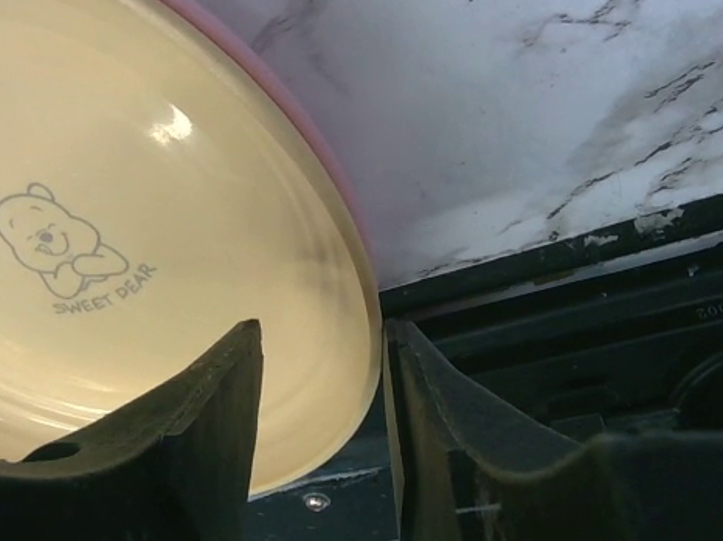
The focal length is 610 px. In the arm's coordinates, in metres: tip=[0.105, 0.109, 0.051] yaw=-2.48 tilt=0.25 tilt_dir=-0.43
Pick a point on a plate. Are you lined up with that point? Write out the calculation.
Plate: at (90, 188)
Where the gripper would land: (334, 295)
Gap right in the picture ~ -0.065 m
Gap up in the picture ~ 0.026 m
Picture right, in the arm's axes = (cos(yaw), sin(yaw)) = (cos(-2.48), sin(-2.48)) = (-0.789, -0.614)
Picture up, in the arm's axes = (-sin(yaw), cos(yaw)) = (0.614, -0.789)
Move = gap right * picture right + gap up * picture up = -0.065 * (-0.789, -0.614) + 0.026 * (0.614, -0.789) = (0.067, 0.019) m
New position = tip + move = (0.105, 0.109) + (0.067, 0.019) = (0.172, 0.128) m
Distance to move = sqrt(0.067**2 + 0.019**2) = 0.070 m
Lined up (within 0.02 m)? 0.070 >= 0.02, so no
